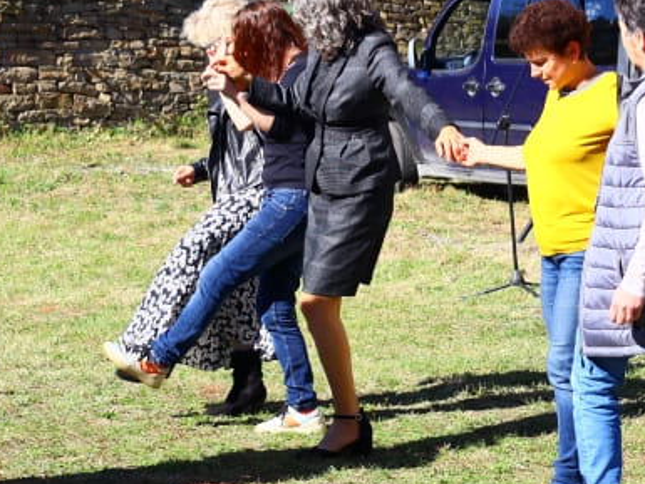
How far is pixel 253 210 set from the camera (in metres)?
6.79

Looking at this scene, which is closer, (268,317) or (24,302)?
(268,317)

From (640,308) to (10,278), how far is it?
704 cm

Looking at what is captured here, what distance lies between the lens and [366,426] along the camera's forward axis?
6447 millimetres

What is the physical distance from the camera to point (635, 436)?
6.70 m

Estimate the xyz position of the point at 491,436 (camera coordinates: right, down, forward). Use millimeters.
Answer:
(681, 783, 6798)

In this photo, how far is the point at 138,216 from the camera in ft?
44.1

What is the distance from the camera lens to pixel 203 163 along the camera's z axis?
7.14 m

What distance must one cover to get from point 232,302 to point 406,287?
144 inches

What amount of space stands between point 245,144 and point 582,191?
1.97m

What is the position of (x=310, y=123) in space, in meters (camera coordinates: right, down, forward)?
(-0.04, -0.45, 6.30)

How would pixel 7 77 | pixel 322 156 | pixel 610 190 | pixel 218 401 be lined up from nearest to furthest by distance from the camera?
1. pixel 610 190
2. pixel 322 156
3. pixel 218 401
4. pixel 7 77

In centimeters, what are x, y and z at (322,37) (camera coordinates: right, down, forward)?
(0, -73, 598)

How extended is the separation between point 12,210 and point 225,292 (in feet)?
25.2

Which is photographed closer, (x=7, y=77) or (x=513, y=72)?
(x=513, y=72)

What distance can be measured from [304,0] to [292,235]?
0.94m

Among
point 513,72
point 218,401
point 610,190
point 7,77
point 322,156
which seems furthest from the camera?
point 7,77

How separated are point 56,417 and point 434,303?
11.1 ft

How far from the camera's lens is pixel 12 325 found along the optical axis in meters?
9.46

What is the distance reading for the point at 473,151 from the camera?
18.0ft

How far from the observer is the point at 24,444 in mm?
6719

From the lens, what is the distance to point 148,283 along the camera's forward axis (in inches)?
424

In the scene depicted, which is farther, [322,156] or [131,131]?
[131,131]
